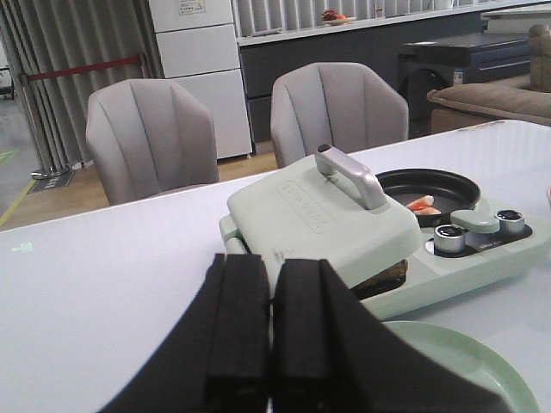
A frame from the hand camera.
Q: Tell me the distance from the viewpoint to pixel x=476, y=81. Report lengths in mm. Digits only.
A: 2066
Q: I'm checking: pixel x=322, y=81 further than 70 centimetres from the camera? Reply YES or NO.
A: YES
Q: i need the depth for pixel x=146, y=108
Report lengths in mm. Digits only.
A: 1720
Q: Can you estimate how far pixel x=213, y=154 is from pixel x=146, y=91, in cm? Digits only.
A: 36.7
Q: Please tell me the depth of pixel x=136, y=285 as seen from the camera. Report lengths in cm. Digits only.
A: 61.0
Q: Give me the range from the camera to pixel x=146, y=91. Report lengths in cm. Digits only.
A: 172.5
